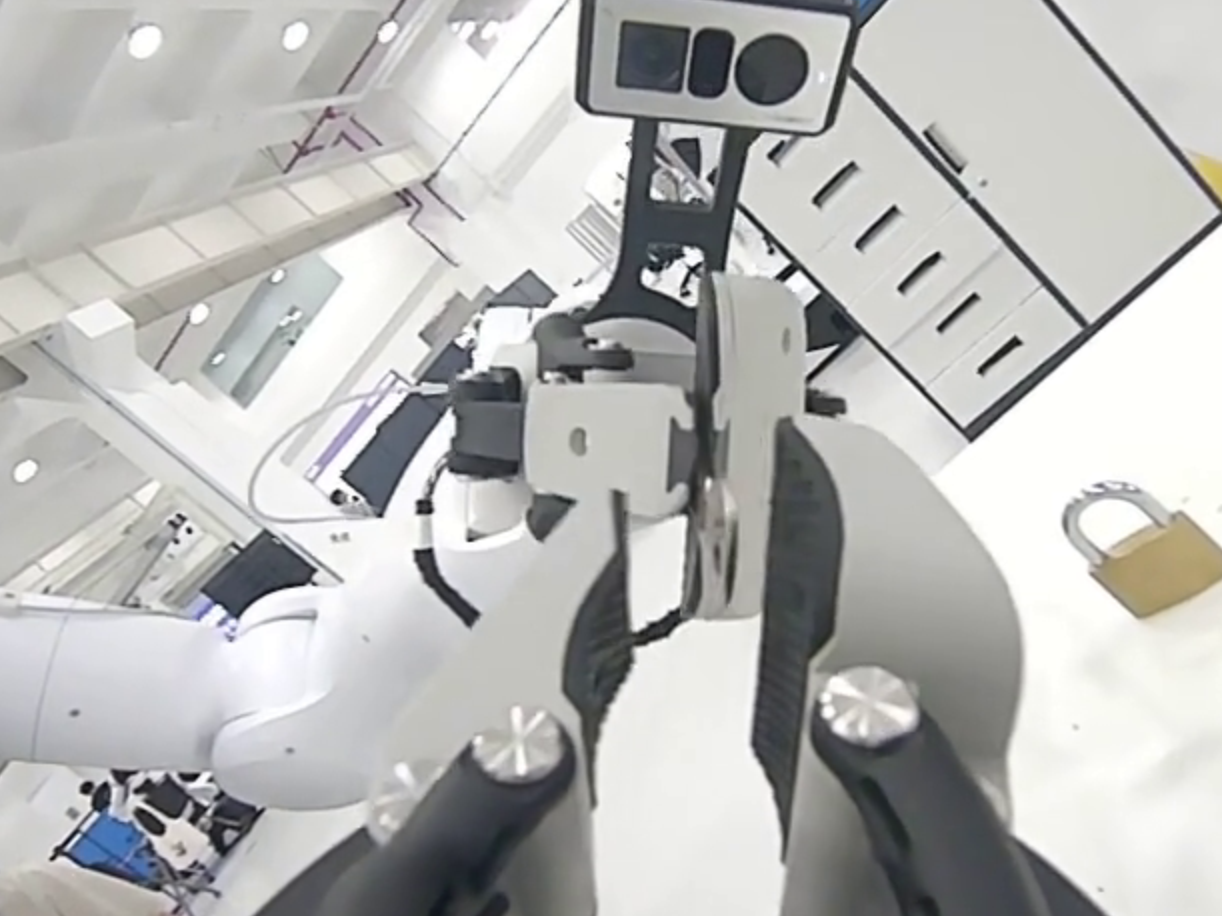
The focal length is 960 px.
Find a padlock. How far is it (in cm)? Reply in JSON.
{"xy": [1169, 559], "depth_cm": 35.9}
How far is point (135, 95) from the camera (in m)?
4.644
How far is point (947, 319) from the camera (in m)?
2.057
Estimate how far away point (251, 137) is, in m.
5.613
